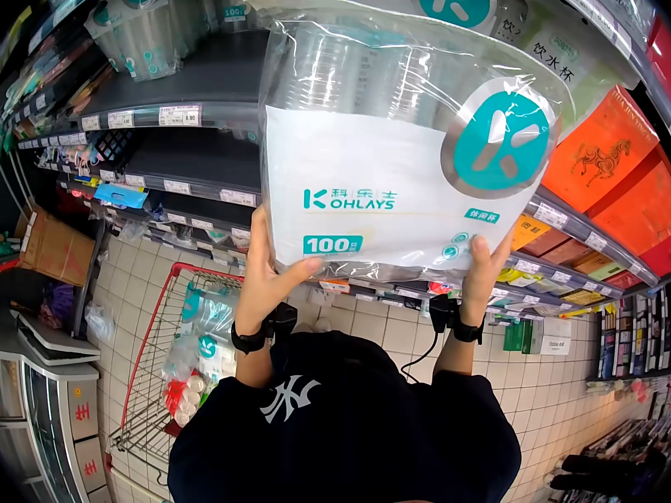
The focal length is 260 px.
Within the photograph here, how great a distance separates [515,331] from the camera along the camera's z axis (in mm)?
1441

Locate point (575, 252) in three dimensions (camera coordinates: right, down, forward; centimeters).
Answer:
(67.4, 0.7, 48.9)

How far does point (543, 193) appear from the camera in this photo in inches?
13.67

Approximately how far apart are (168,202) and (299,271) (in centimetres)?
84.1

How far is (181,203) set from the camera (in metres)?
0.82

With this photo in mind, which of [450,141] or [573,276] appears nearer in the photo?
[450,141]

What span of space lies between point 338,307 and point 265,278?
4.228ft

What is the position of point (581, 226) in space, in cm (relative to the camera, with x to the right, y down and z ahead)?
(51.7, -5.0, 35.4)

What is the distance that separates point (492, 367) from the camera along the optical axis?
1.48m

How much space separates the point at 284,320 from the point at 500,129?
320 millimetres

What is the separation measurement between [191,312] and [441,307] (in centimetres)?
82.1

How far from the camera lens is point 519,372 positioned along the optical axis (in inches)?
58.13

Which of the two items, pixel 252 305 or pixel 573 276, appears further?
pixel 573 276

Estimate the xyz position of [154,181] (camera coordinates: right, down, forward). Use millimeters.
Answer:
(-519, -198, 587)

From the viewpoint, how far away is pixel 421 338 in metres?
1.51

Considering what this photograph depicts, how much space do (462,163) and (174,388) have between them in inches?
37.83

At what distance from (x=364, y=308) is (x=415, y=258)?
4.398 feet

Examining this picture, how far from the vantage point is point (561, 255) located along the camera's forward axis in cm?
51.0

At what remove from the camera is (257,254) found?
260mm

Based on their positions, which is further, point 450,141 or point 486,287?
point 486,287

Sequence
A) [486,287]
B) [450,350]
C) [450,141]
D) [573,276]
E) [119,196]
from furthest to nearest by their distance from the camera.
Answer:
[119,196] → [573,276] → [450,350] → [486,287] → [450,141]

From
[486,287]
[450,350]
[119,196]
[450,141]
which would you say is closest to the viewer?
[450,141]

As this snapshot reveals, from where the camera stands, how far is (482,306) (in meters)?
0.30
